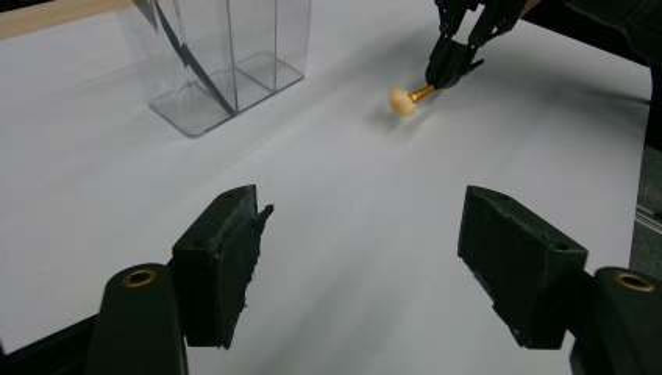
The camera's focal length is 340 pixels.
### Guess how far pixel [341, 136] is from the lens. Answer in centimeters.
~27 centimeters

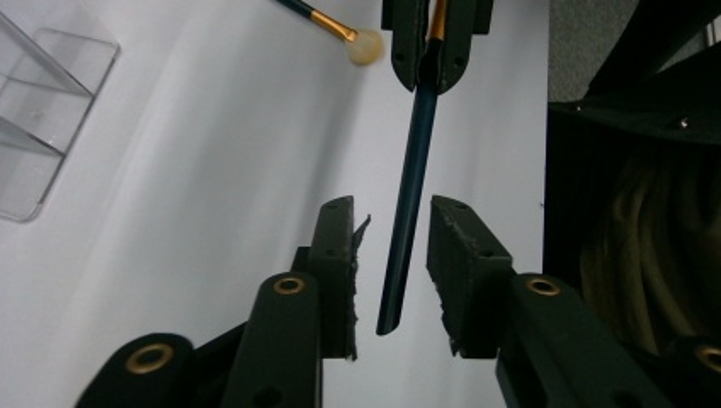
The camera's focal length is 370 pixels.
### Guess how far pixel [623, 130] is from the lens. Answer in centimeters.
~35 centimeters

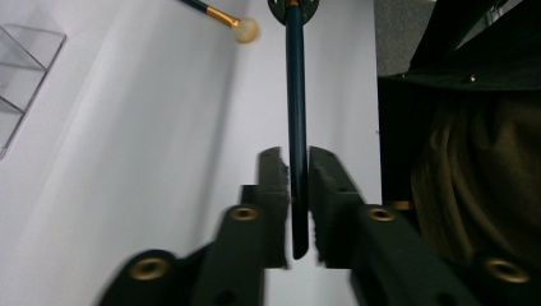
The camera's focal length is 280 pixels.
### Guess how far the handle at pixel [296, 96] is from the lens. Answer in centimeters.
~10 centimeters

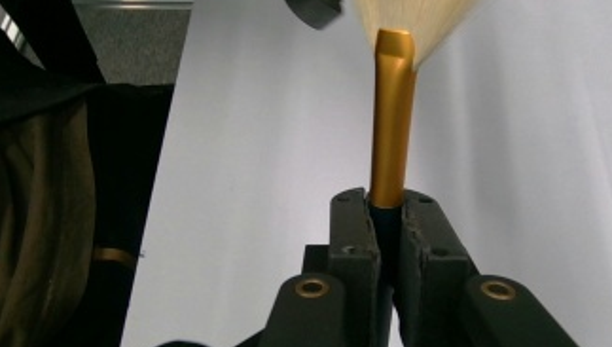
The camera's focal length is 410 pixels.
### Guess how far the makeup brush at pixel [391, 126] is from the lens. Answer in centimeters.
~9 centimeters

